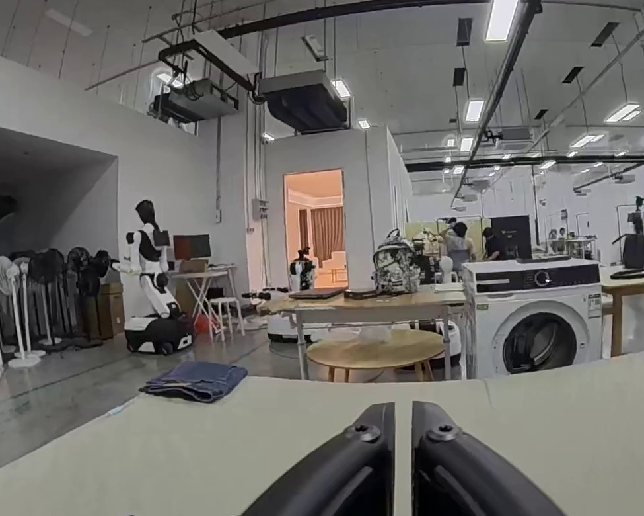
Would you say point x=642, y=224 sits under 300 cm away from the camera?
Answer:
No
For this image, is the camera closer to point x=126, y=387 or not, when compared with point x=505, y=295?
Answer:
No
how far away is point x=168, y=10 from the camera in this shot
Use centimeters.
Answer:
556 cm
